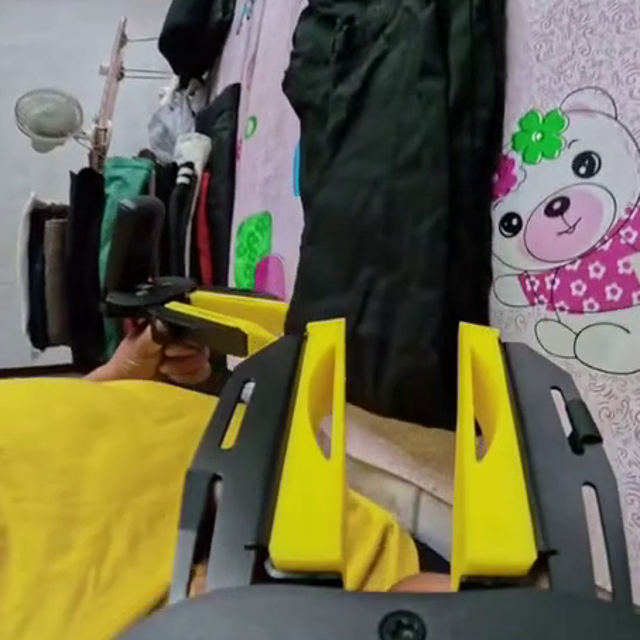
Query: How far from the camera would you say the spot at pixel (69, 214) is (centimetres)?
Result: 71
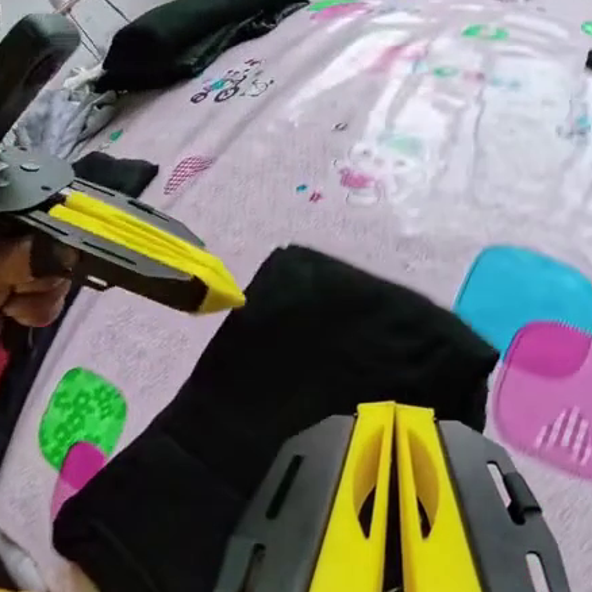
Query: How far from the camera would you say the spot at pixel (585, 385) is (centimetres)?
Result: 25
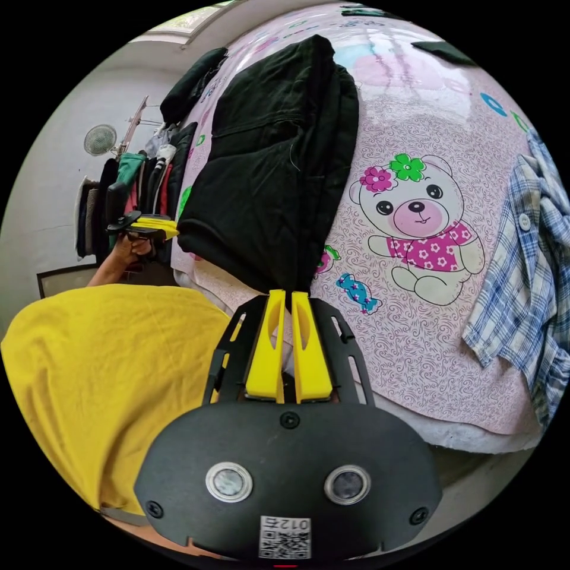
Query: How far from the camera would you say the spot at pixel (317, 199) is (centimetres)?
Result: 16
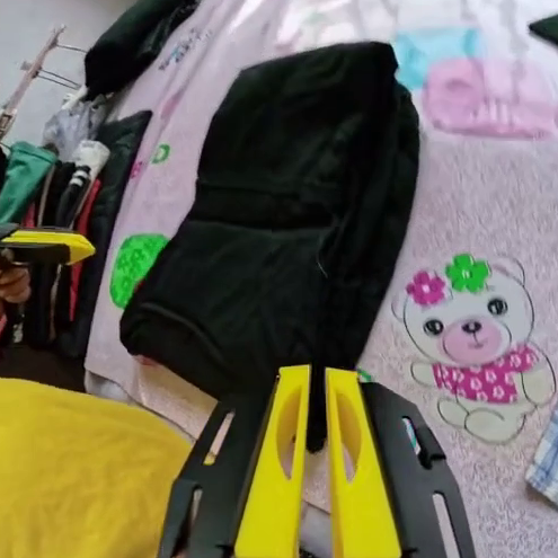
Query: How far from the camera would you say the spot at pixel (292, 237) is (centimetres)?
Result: 29
